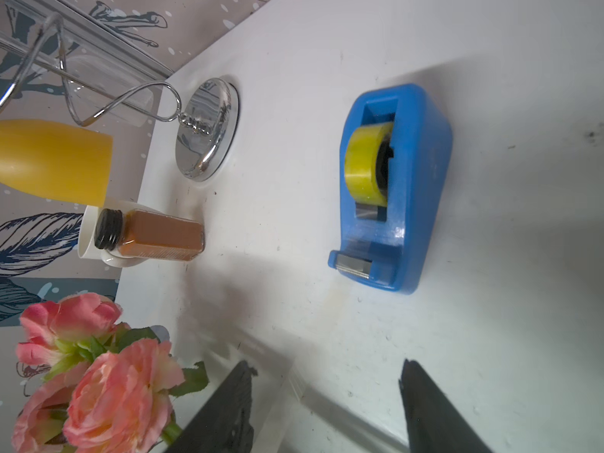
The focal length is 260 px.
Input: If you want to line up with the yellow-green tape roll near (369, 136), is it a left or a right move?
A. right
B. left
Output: A. right
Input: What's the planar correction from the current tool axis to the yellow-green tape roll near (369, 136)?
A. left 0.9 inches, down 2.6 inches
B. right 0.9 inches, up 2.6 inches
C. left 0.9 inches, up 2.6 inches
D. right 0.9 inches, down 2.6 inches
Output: B. right 0.9 inches, up 2.6 inches
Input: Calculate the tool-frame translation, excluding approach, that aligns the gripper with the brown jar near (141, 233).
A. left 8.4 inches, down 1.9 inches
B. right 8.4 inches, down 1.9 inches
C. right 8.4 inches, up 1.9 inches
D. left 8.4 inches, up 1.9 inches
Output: A. left 8.4 inches, down 1.9 inches
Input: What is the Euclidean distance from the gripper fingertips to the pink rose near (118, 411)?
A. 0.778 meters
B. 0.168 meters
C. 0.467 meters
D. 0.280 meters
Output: B. 0.168 meters
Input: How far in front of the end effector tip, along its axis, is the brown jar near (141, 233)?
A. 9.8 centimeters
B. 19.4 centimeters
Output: B. 19.4 centimeters
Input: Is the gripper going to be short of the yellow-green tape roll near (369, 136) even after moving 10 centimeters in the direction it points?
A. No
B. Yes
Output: A. No
